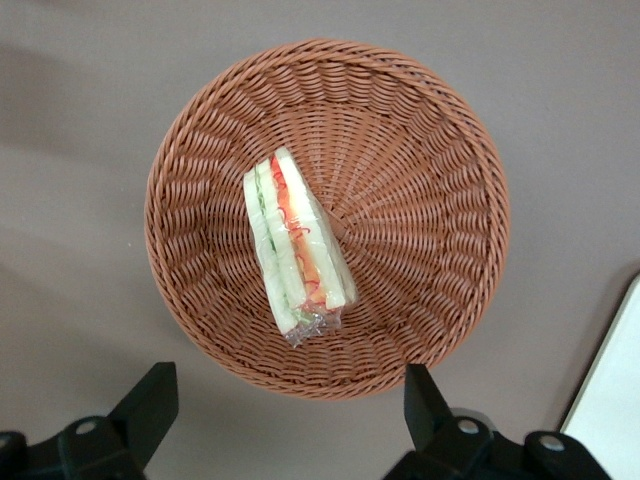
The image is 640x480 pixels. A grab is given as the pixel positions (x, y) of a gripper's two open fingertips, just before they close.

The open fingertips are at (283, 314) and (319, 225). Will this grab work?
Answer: No

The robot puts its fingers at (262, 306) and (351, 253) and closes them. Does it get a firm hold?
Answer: Yes

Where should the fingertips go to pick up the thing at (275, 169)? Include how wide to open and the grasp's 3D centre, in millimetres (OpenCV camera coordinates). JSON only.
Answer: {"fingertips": [[244, 277], [356, 257]], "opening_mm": 80, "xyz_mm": [-16, 16, 272]}

